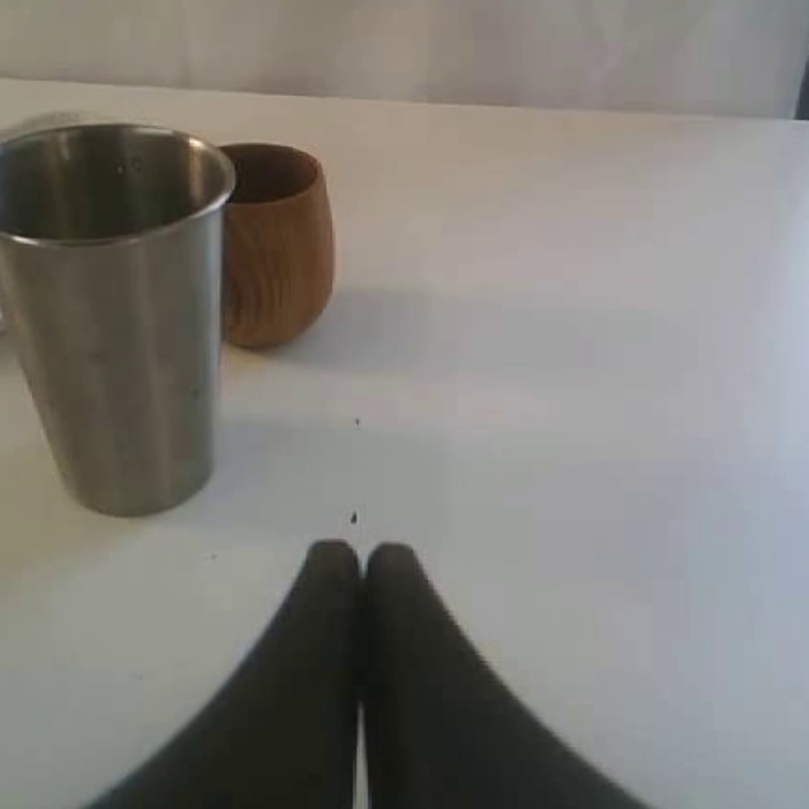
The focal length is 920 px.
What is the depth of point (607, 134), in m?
0.67
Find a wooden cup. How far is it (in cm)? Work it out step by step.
Location: (274, 243)
Opposite edges: (276, 144), (280, 343)
Size in pixels = sqrt((280 - 276)^2 + (343 - 144)^2) = 199 px
True size: about 8.9 cm
Depth = focal length * true size / size in pixels = 920 * 8.9 / 199 = 41.1 cm
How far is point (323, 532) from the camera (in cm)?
33.9
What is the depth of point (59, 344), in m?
0.28
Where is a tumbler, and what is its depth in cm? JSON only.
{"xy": [111, 318], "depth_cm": 27.5}
